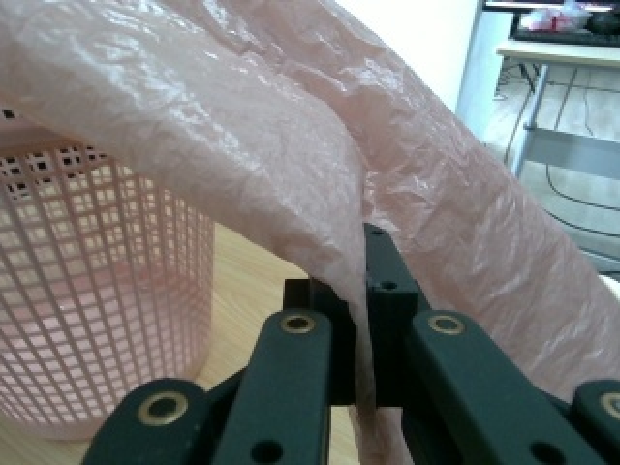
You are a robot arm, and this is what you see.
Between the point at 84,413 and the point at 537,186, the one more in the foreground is the point at 84,413.
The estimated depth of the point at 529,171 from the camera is 226.8 cm.
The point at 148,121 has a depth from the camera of 8.0 cm.
